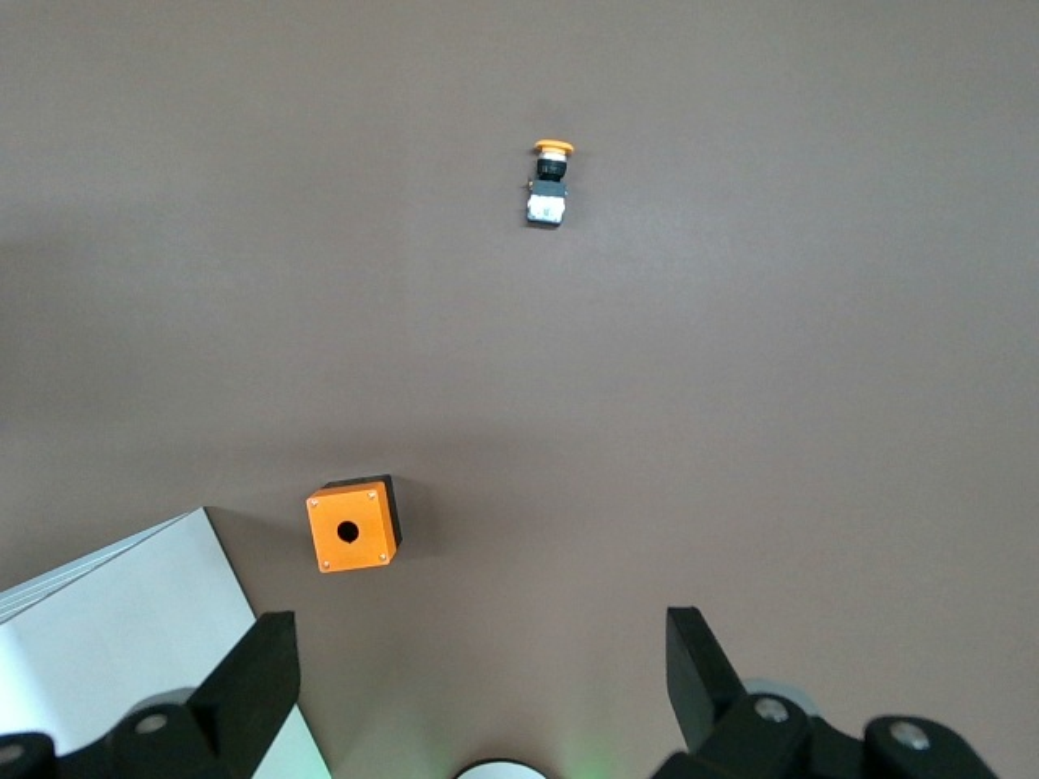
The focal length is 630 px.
Input: Measure the width of the small orange box from the image. Use m.
Output: 0.084 m
Input: depth of the small orange box
Use m.
Output: 0.632 m
